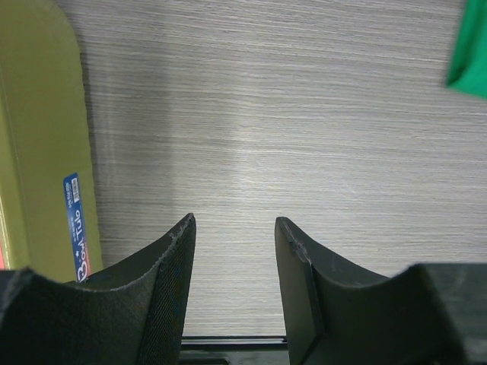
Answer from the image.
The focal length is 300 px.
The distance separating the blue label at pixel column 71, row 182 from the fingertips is 0.15 m.
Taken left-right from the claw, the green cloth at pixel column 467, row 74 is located 0.24 m right.
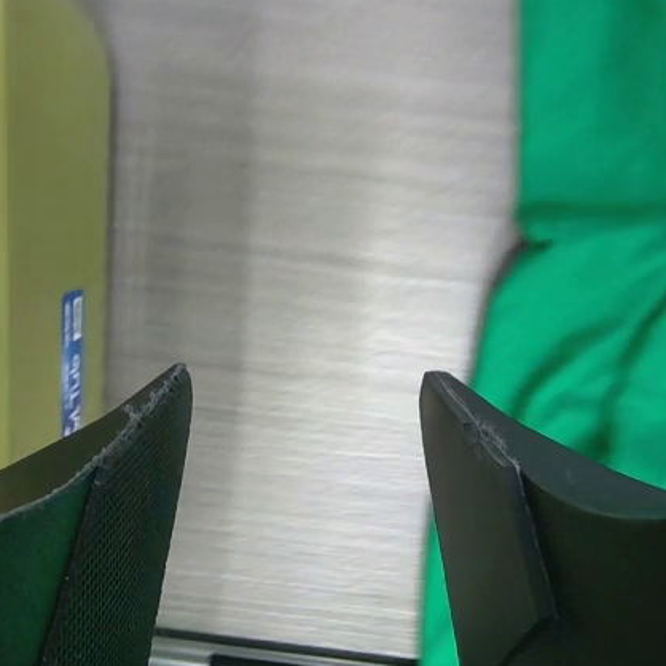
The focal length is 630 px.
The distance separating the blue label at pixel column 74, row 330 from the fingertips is 0.16 m.
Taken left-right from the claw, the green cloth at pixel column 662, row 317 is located 0.19 m right.
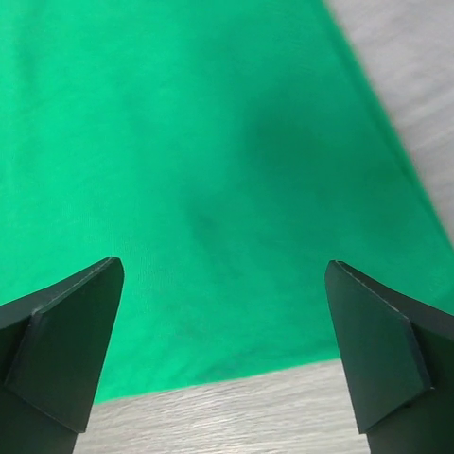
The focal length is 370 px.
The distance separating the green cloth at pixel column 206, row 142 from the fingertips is 0.08 m.
